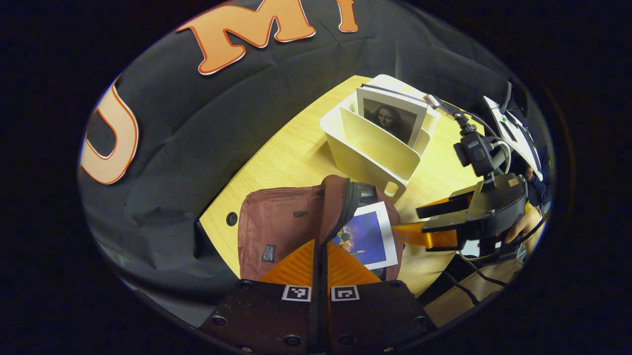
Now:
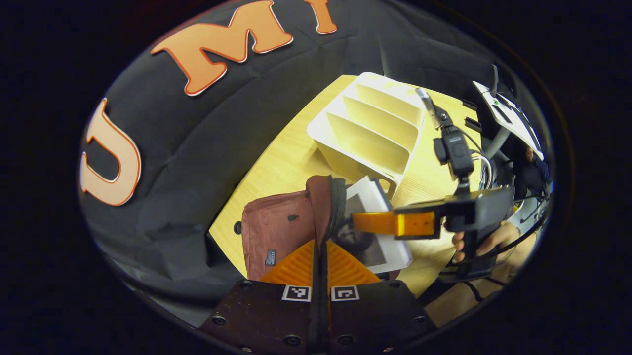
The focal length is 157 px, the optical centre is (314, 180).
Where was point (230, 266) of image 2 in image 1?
[219, 259]
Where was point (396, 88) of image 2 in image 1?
[412, 93]
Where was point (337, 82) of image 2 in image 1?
[349, 81]
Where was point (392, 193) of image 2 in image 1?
[399, 197]
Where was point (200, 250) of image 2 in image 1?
[188, 239]
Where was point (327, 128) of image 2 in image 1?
[338, 125]
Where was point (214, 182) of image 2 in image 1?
[211, 169]
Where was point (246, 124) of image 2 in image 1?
[254, 112]
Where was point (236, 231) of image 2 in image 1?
[228, 223]
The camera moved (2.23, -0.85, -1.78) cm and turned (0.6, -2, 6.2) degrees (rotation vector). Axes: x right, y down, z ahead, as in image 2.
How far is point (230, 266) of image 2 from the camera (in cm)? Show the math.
Same point in image 1: (219, 259)
Lens distortion: too large to triangulate
Estimated depth ≈ 46.4 cm
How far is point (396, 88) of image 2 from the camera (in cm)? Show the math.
Same point in image 1: (412, 93)
Lens distortion: too large to triangulate
Estimated depth ≈ 37.1 cm
